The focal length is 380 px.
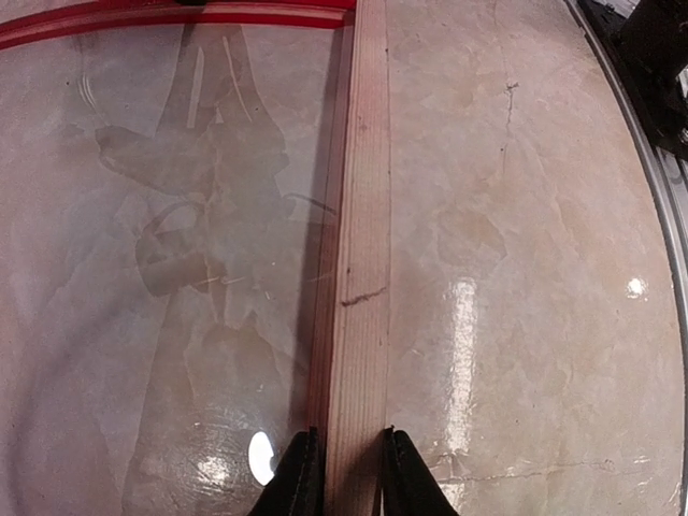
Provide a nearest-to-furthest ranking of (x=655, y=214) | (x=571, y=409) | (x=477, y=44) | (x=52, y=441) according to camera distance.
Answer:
(x=52, y=441), (x=571, y=409), (x=655, y=214), (x=477, y=44)

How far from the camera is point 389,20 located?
196 millimetres

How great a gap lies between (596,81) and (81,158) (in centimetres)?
31.5

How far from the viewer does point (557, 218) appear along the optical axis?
0.152 meters

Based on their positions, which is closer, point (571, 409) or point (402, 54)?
point (571, 409)

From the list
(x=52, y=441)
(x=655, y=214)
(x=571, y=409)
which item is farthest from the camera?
(x=655, y=214)

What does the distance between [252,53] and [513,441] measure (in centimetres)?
20.5

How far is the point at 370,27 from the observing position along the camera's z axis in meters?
0.170

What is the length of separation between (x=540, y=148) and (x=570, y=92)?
2.82 inches

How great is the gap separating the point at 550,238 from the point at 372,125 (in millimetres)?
90

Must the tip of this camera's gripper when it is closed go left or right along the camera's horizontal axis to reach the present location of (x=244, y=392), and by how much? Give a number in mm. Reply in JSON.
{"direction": "left", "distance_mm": 32}

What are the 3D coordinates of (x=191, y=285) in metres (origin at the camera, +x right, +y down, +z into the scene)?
(-0.051, 0.009, 0.120)

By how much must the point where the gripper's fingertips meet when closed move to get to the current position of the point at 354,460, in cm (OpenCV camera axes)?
(0.1, 0.1, -0.6)

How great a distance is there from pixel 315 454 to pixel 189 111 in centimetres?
14.3

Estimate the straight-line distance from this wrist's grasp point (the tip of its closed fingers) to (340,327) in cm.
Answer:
3.4

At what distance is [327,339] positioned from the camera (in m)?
0.110

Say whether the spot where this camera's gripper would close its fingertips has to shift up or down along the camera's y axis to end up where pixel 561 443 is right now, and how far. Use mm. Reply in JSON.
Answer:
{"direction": "down", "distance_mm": 18}

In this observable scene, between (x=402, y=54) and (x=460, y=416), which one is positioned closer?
(x=460, y=416)

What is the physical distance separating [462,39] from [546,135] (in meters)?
0.081

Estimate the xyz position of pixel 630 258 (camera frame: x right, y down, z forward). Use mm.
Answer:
(141, 0, 151)

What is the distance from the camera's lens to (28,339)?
0.103 m

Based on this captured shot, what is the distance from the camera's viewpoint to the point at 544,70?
0.656ft

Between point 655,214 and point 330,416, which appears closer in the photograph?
point 330,416

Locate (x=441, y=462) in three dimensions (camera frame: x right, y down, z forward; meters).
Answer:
(0.031, 0.066, 0.108)

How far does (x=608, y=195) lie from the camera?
16.4cm

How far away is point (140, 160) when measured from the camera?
136mm

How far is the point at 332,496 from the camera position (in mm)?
85
